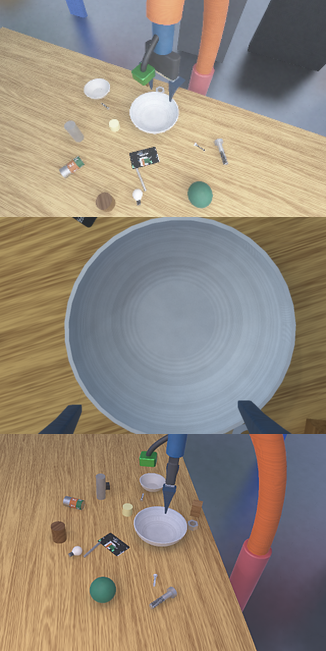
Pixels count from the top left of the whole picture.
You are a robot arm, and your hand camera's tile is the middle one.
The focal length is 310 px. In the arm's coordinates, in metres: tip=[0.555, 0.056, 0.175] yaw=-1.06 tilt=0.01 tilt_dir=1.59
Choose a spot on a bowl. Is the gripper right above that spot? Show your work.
Bowl: at (179, 327)
Spot straight below the gripper: (159, 332)
Error right in the picture ≈ 0.018 m
Error up in the picture ≈ 0.005 m
Picture right, in the arm's axes = (cos(yaw), sin(yaw)) = (cos(-1.06), sin(-1.06)) = (0.489, -0.872)
Picture up, in the arm's axes = (-sin(yaw), cos(yaw)) = (0.872, 0.489)
Move = error right × picture right + error up × picture up = 0.018 × (0.489, -0.872) + 0.005 × (0.872, 0.489) = (0.013, -0.013) m
Target = tip + move = (0.555, 0.056) + (0.013, -0.013) = (0.568, 0.043) m
Distance to move = √(0.013² + (-0.013)²) = 0.018 m
Lined up (within 0.02 m)? 0.018 < 0.02, so yes
